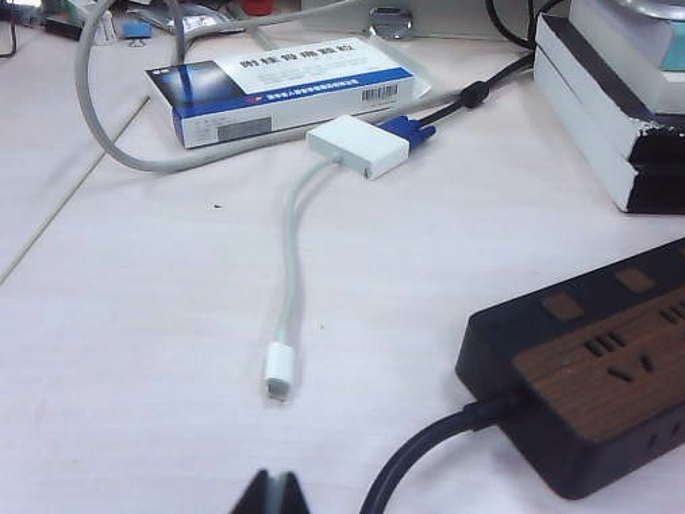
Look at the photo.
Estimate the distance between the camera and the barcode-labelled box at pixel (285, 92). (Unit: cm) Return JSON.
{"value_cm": 45.4}
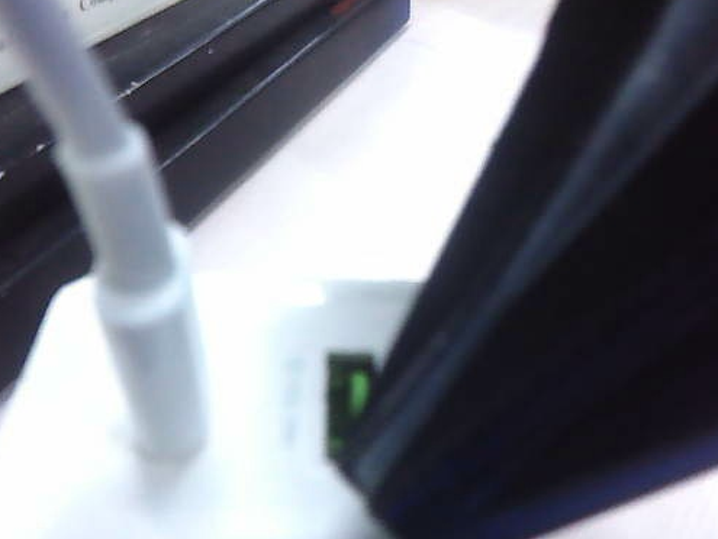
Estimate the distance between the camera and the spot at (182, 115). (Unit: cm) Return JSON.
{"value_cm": 20.2}
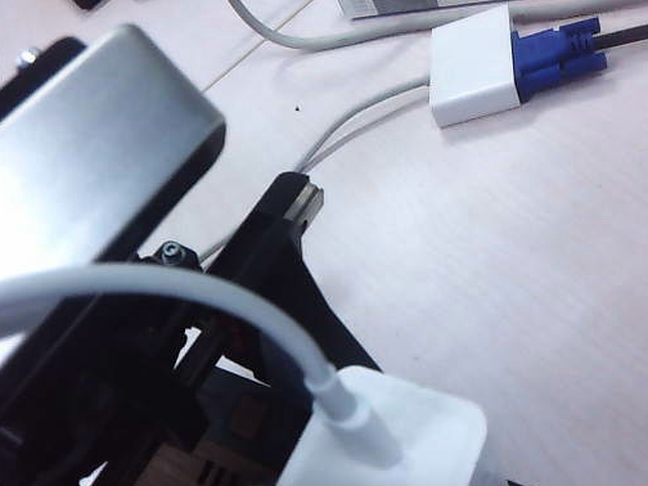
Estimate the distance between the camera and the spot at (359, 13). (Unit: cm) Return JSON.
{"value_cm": 38.6}
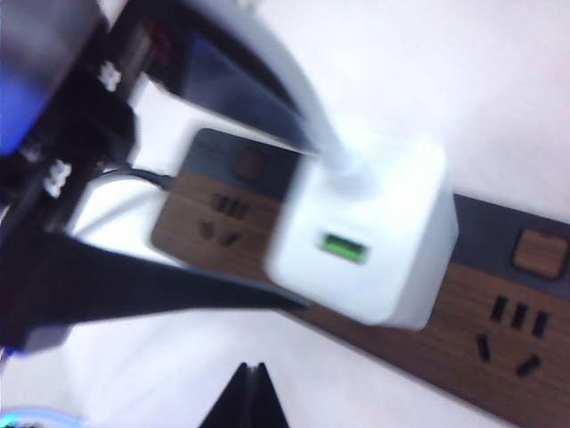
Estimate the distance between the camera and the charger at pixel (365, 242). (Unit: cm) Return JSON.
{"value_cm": 11.6}
